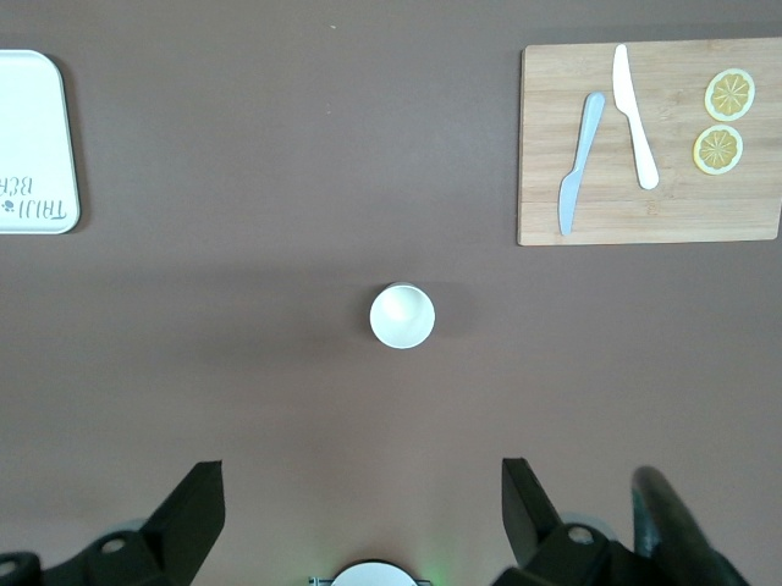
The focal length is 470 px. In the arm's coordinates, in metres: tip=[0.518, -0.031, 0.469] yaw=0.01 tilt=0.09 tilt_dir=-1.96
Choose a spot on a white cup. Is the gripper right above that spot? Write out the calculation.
White cup: pixel (403, 310)
Going straight down, the gripper lands at: (394, 269)
Error right in the image ≈ 0.012 m
Error up in the image ≈ -0.046 m
Image right, in the arm's axes = (cos(yaw), sin(yaw)) = (cos(0.01), sin(0.01)) = (1.000, 0.010)
Image up, in the arm's axes = (-sin(yaw), cos(yaw)) = (-0.010, 1.000)
Move = error right × image right + error up × image up = 0.012 × (1.000, 0.010) + (-0.046) × (-0.010, 1.000) = (0.012, -0.046) m
New position = tip + move = (0.518, -0.031) + (0.012, -0.046) = (0.530, -0.077) m
Length of the move = √(0.012² + (-0.046)²) = 0.048 m
Lined up (within 0.02 m)? 0.048 ≥ 0.02, so no
